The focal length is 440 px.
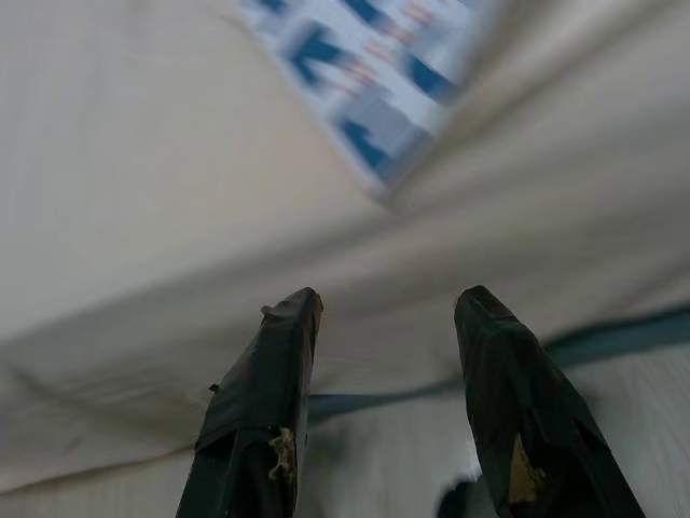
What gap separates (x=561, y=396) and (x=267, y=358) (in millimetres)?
48

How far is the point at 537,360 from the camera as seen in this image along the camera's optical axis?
74 mm

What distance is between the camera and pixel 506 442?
0.237ft

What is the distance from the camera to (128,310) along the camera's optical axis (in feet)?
0.66

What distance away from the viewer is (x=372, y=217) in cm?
16.2

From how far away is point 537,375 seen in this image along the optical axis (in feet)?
0.23

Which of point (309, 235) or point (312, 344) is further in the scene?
point (309, 235)

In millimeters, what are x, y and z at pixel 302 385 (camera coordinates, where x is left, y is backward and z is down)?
(8, -76, 23)

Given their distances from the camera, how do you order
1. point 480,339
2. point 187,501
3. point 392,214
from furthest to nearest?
1. point 392,214
2. point 480,339
3. point 187,501

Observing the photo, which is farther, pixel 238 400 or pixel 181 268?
pixel 181 268

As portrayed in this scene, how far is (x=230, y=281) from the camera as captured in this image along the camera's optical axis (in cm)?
18.7

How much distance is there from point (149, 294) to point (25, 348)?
0.09 m

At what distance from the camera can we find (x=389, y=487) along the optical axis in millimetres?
566

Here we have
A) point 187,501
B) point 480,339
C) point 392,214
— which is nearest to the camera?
point 187,501

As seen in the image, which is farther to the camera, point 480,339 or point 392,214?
point 392,214

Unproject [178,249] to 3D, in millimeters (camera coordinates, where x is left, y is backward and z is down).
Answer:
(74, -190, -1)

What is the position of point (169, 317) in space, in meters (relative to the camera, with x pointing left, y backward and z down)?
(0.085, -0.206, 0.032)

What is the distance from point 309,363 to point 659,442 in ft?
1.76

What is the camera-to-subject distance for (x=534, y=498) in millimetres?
66

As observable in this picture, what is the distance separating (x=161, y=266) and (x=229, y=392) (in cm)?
13.9

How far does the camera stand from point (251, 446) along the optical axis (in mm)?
63

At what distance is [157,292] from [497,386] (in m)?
0.16
